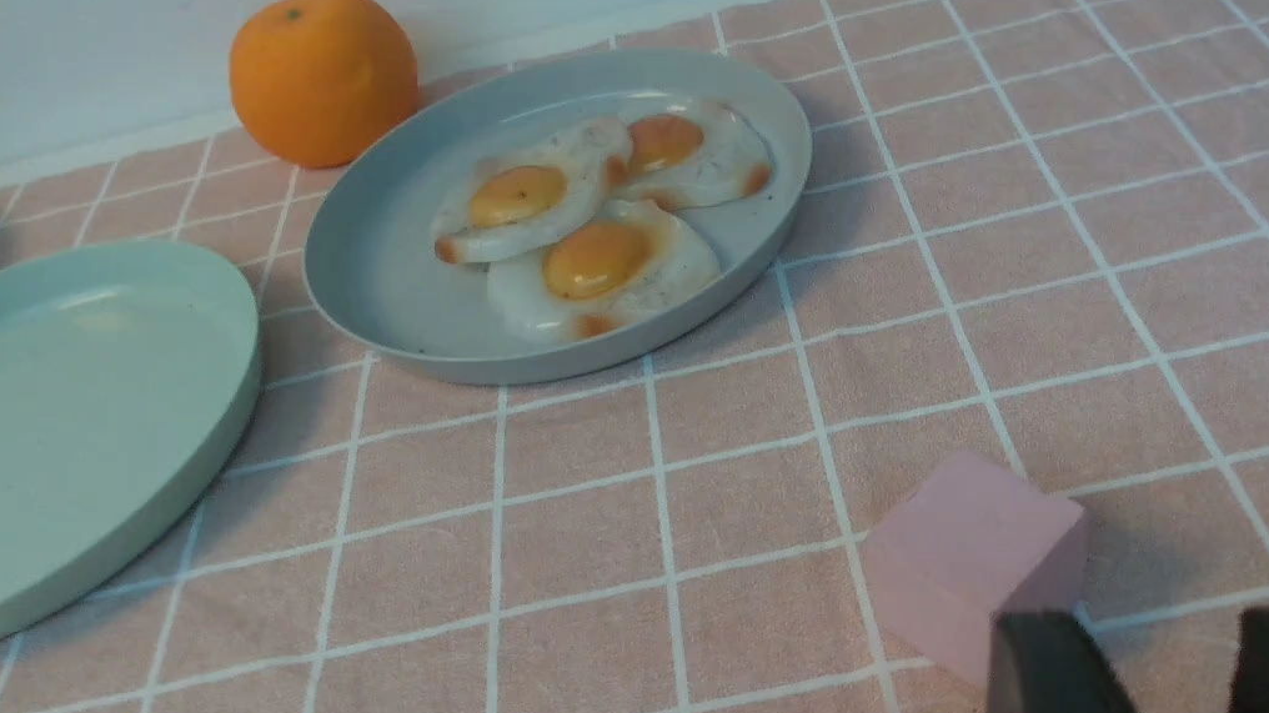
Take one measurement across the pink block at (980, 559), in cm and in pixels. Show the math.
Real span ≈ 4.8 cm
Edge pixels: (898, 637), (1049, 495)
Apparent span = √((1049 - 898)² + (637 - 495)²) = 207 px
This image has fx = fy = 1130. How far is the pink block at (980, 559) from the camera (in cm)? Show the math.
Distance from the camera = focal length × real span / apparent span = 1130 × 4.8 / 207 = 26.2 cm
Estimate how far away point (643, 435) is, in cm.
33.8
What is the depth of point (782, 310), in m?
0.366
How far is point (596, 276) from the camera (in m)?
0.380
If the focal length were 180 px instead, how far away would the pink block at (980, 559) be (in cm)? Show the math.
Distance from the camera = focal length × real span / apparent span = 180 × 4.8 / 207 = 4.2 cm
